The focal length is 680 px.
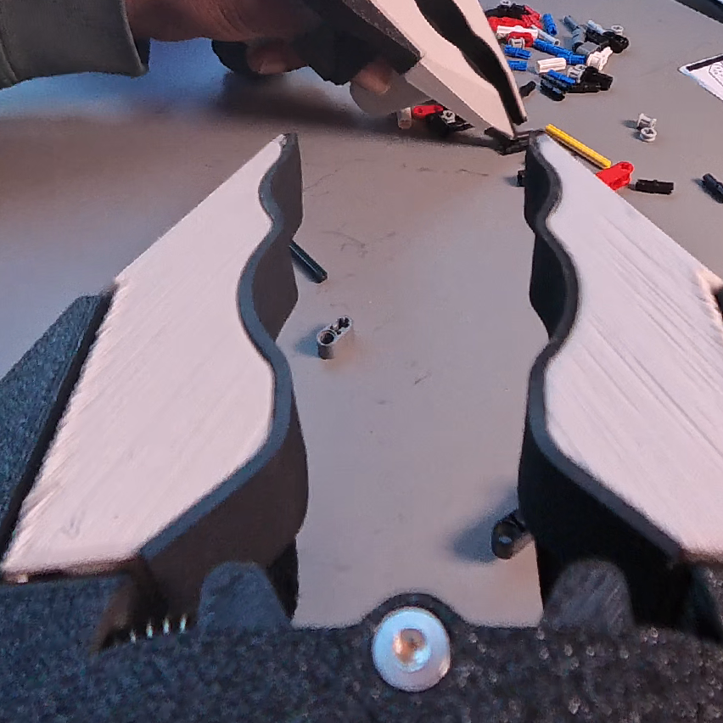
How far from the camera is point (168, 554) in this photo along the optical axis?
69mm

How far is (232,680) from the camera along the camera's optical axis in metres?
0.057

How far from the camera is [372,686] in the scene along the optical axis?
57mm

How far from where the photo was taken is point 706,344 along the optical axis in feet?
0.271

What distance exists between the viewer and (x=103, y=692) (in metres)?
0.058

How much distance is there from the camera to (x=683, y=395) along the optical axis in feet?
0.255

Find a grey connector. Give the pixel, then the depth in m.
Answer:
(333, 338), 0.249 m

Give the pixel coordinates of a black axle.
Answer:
[307, 261]

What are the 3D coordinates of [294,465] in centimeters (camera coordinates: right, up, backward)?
(-0.7, -1.0, -7.9)

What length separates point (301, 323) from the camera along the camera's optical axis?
255mm

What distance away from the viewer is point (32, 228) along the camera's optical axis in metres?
0.291
